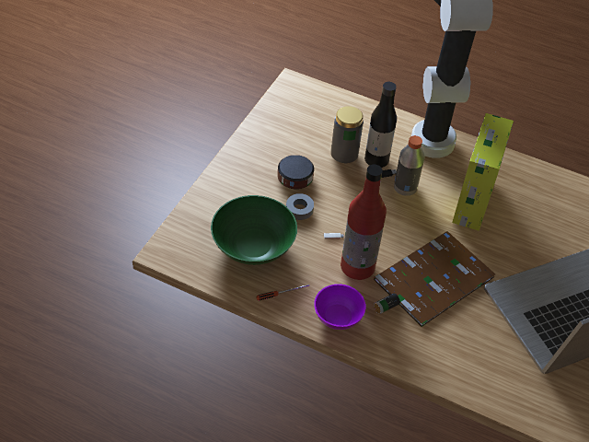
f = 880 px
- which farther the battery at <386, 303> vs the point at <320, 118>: The point at <320, 118>.
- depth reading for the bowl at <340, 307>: 1.84 m.
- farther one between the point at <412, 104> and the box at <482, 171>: The point at <412, 104>.
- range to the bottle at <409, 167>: 1.99 m.
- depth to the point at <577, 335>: 1.63 m.
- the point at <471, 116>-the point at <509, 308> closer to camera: The point at <509, 308>.
